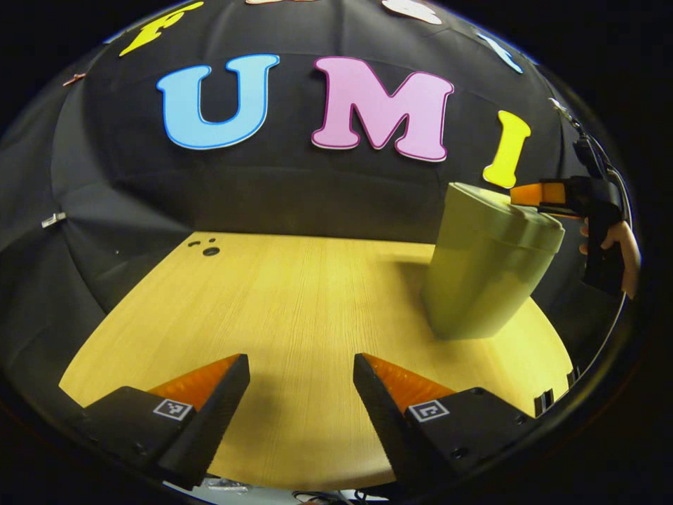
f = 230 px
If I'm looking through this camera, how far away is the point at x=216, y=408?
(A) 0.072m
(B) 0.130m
(A) 0.072m
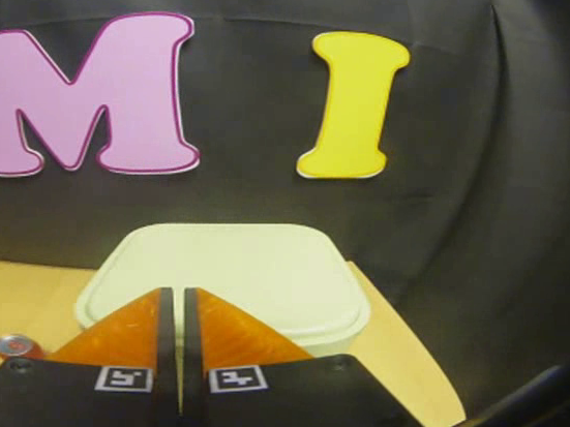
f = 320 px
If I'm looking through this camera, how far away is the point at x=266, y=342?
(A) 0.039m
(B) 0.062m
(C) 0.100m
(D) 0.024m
(C) 0.100m
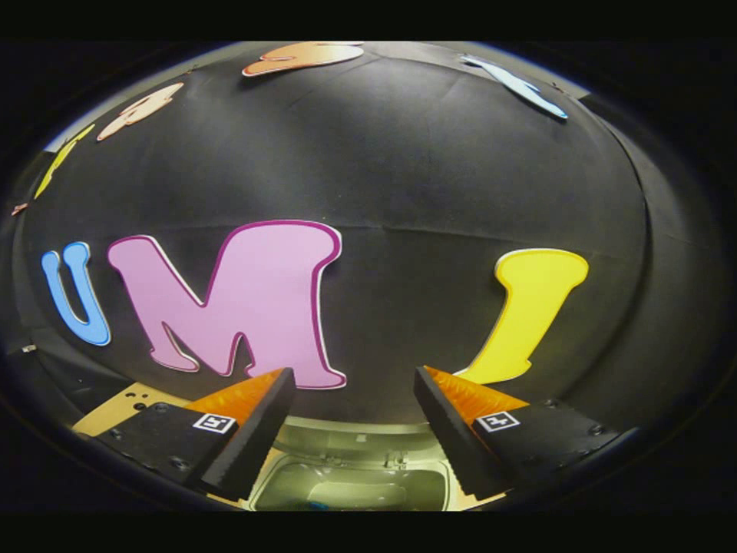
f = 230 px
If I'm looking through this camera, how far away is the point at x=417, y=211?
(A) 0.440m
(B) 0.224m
(B) 0.224m
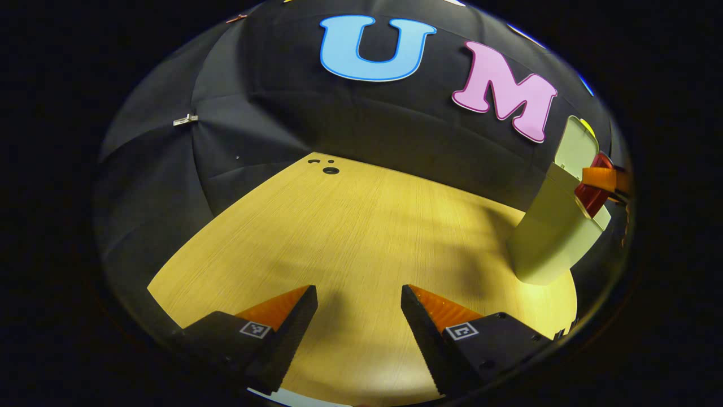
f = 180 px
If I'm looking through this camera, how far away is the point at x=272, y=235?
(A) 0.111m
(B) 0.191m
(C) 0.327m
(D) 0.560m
(C) 0.327m
